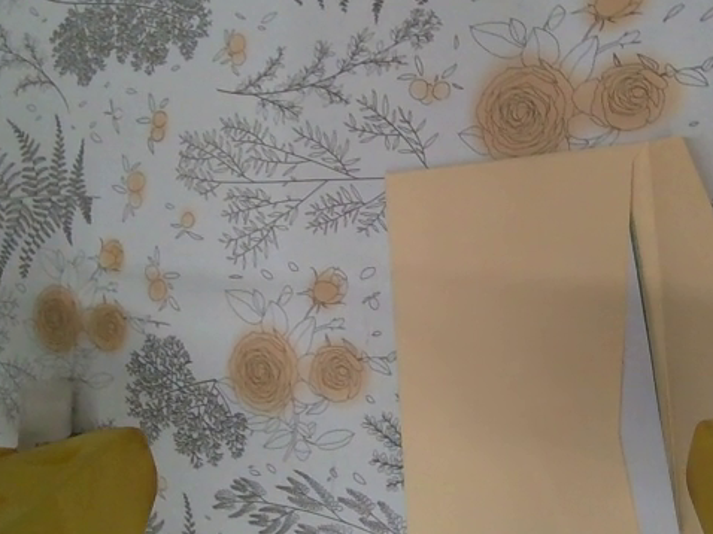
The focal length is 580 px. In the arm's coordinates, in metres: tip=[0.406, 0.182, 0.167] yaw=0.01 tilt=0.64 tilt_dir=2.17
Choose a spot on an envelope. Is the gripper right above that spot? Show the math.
Envelope: pixel (510, 248)
Going straight down, the gripper lands at: (561, 349)
Gap right in the picture ≈ -0.020 m
Gap up in the picture ≈ 0.040 m
Picture right, in the arm's axes = (cos(yaw), sin(yaw)) = (cos(0.01), sin(0.01)) = (1.000, 0.010)
Picture up, in the arm's axes = (-sin(yaw), cos(yaw)) = (-0.010, 1.000)
Move = gap right × picture right + gap up × picture up = -0.020 × (1.000, 0.010) + 0.040 × (-0.010, 1.000) = (-0.020, 0.040) m
New position = tip + move = (0.406, 0.182) + (-0.020, 0.040) = (0.386, 0.222) m
Distance to move = √((-0.020)² + 0.040²) = 0.045 m
Lined up (within 0.02 m)? 0.045 ≥ 0.02, so no
